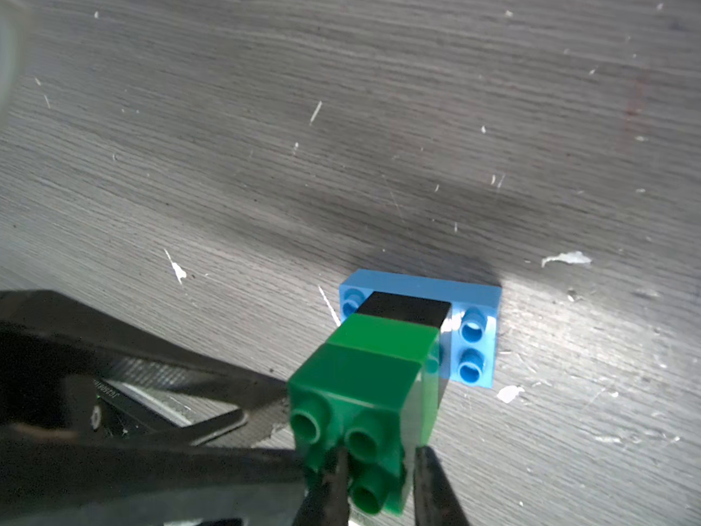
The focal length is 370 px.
How far is the surface at (x=657, y=136) from where the picture was taken? Answer: roughly 102 millimetres
does the surface at (x=331, y=379) sit closer to the lens than the surface at (x=576, y=279) does Answer: yep
camera to the surface at (x=101, y=164) distance pls Answer: roughly 229 millimetres
distance from camera to the surface at (x=282, y=488)? Answer: roughly 98 millimetres
Okay, the surface at (x=539, y=77) versus the surface at (x=359, y=448): which one's closer to the camera? Answer: the surface at (x=359, y=448)
what is distance between the surface at (x=282, y=488) and the surface at (x=331, y=379) Answer: roughly 28 millimetres
The surface at (x=101, y=164) to the surface at (x=576, y=279), how far? Answer: roughly 256 millimetres
